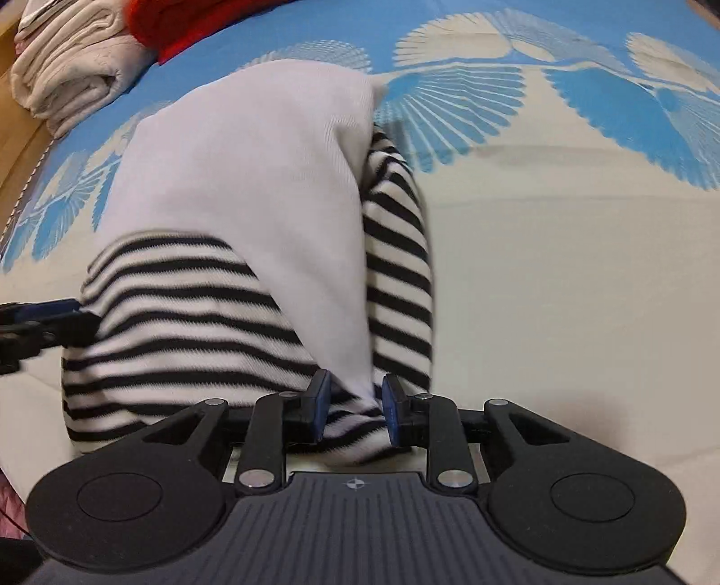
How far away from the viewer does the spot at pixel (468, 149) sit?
0.226 meters
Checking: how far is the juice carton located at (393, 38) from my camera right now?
There isn't a juice carton in this view.
